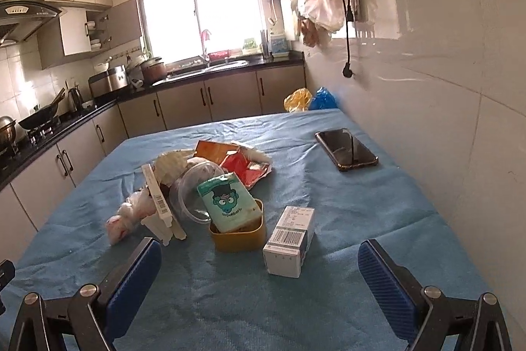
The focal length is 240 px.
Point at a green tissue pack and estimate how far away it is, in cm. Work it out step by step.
Location: (227, 202)
Edge pixels: (208, 213), (249, 193)
Span in pixels = √((249 − 208)² + (213 − 193)²) = 46 px
Physical span ≈ 5.6 cm
Distance from the camera = focal length × physical span / span in pixels = 240 × 5.6 / 46 = 29.2 cm
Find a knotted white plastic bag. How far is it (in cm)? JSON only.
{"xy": [128, 218], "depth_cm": 29.2}
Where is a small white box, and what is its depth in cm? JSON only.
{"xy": [291, 241], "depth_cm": 22.3}
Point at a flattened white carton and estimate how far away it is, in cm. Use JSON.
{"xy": [159, 202], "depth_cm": 27.6}
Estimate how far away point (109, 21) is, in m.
1.61
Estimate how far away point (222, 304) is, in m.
0.20
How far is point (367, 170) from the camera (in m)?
0.37
